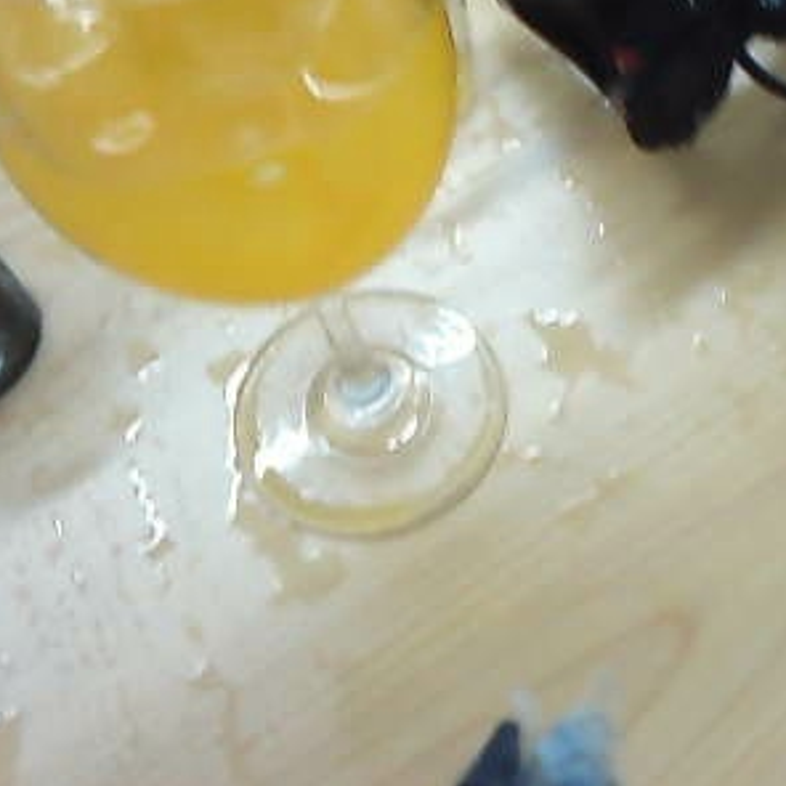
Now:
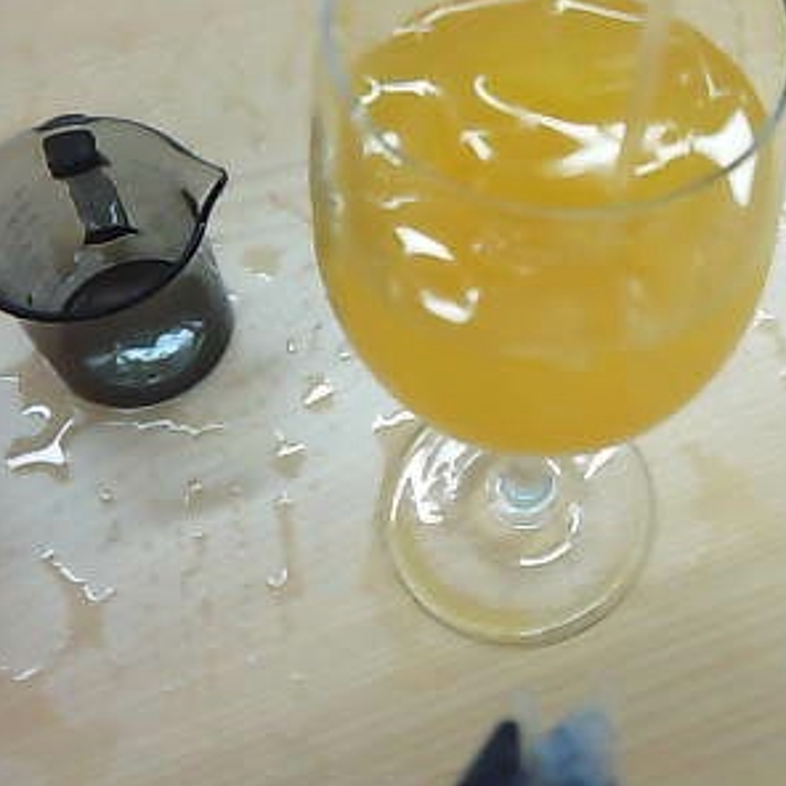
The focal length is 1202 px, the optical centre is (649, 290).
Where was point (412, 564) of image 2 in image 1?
[277, 489]
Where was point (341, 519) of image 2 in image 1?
[195, 466]
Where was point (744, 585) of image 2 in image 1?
[605, 419]
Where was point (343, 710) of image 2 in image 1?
[240, 638]
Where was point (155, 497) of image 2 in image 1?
[3, 497]
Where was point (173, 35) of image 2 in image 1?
out of view
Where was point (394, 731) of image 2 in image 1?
[295, 643]
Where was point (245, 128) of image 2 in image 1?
hidden
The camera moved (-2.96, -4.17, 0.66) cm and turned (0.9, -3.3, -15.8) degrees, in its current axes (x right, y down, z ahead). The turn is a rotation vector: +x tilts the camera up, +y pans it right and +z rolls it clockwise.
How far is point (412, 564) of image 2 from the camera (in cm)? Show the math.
In image 1: (277, 489)
Lens distortion: small
Without the rotation = (277, 489) rotated by (-0.9, 3.3, 15.8) degrees = (308, 407)
Parallax in y = 407 - 564 = -157 px
Pixels from centre = 407 - 290 = 117 px
Depth = (focal length × move down - pixels from centre × move ahead) / parallax = (1202 × (-4.17) - 117 × 0.66) / (-157) = (-5012.34 - 77.22) / (-157) = -5089.56 / (-157) = 32.4 cm
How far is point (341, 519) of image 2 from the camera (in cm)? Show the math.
In image 1: (195, 466)
Lens distortion: small
Without the rotation = (195, 466) rotated by (-0.9, 3.3, 15.8) degrees = (239, 363)
Parallax in y = 363 - 519 = -156 px
Pixels from centre = 363 - 290 = 73 px
Depth = (focal length × move down - pixels from centre × move ahead) / parallax = (1202 × (-4.17) - 73 × 0.66) / (-156) = (-5012.34 - 48.18) / (-156) = -5060.52 / (-156) = 32.4 cm
